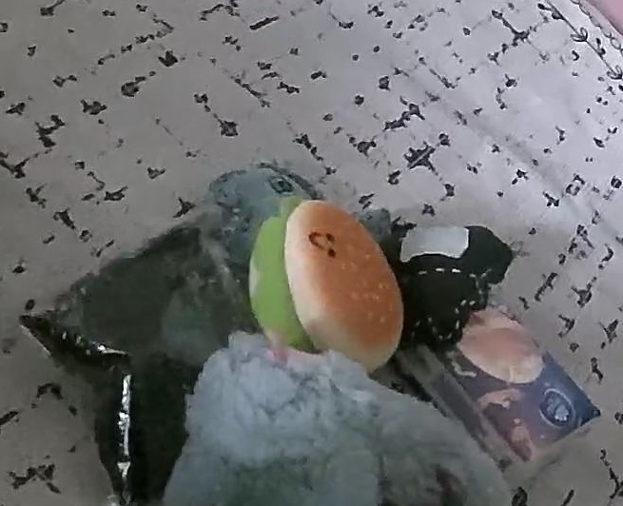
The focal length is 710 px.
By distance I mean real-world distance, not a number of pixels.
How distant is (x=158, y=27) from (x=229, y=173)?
0.088 m

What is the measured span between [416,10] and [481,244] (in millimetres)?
182

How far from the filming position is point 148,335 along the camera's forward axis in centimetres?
18.9

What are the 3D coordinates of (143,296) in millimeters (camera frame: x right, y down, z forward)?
(-48, 12, 198)

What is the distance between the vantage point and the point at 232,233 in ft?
0.734

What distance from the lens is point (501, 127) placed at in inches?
13.95

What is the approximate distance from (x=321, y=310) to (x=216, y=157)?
0.338 ft

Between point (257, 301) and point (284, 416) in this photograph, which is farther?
point (257, 301)

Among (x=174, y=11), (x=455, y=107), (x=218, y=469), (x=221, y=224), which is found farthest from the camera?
(x=455, y=107)

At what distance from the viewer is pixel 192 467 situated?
0.142m

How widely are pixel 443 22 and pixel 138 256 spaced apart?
24.3 centimetres

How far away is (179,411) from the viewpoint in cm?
18.0

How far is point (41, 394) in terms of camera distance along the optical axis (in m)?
0.196

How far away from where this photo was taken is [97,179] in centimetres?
24.3

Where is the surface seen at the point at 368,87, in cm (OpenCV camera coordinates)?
(2.6, -7.7, 32.2)

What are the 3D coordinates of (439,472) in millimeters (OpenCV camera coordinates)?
(28, 46, 144)

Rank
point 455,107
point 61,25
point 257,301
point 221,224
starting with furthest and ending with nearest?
point 455,107 > point 61,25 > point 221,224 > point 257,301

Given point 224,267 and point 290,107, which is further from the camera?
point 290,107

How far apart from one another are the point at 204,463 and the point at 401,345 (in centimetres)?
10.0

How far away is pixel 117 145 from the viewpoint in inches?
10.11

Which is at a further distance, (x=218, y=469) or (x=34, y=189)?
(x=34, y=189)

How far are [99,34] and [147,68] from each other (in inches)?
1.08

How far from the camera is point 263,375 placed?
0.480 feet
